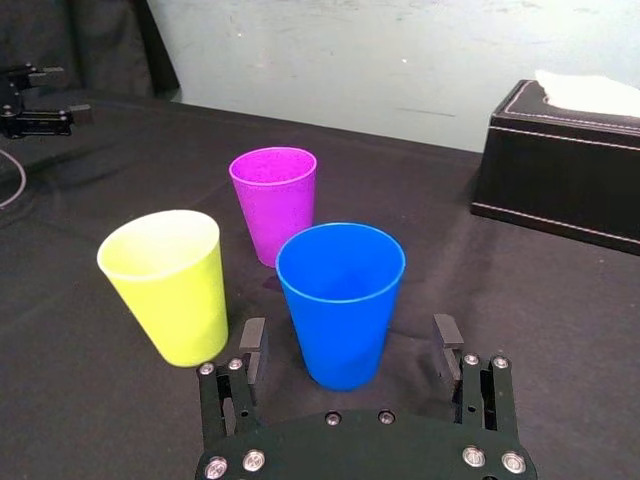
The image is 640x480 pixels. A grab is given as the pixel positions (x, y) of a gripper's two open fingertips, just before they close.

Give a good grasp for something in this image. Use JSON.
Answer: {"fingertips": [[96, 307], [243, 258]]}

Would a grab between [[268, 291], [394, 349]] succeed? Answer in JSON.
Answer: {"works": true}

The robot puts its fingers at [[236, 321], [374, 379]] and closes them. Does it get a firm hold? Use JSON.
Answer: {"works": false, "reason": "slips"}

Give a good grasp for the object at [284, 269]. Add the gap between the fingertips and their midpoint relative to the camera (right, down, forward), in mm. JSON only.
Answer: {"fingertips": [[261, 300], [420, 299]], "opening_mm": 85, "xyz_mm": [9, 29, 211]}

